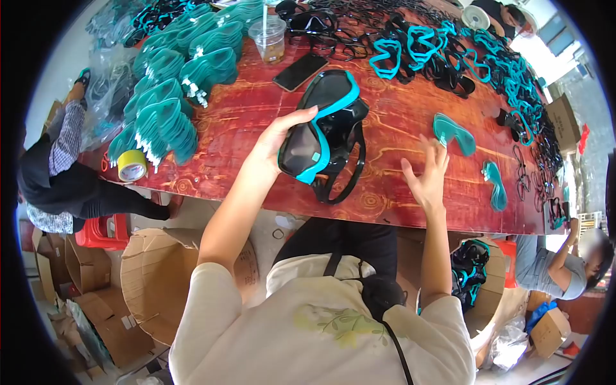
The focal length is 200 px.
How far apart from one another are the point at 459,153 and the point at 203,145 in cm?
68.0

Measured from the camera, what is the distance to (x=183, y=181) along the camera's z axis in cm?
40.4

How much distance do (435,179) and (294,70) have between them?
525 mm

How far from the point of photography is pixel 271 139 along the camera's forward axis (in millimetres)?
254

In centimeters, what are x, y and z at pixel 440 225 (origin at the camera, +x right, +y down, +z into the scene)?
(24.4, 5.6, 34.0)

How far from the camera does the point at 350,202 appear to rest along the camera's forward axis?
1.366 ft

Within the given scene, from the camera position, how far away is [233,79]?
0.42m

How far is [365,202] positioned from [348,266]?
15.9cm

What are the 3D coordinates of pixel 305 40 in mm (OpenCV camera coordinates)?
(-41, -476, 458)

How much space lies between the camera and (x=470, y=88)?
0.44 m

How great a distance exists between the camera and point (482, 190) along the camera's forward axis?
0.44m

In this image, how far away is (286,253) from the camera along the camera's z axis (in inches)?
21.81

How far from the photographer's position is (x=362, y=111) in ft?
0.80

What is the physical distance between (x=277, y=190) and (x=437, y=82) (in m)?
0.57

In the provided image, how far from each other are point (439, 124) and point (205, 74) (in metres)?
0.63

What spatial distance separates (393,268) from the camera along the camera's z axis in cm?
52.1

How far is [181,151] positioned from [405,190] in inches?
21.45

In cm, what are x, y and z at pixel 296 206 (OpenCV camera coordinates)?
(-4.6, 2.0, 40.7)
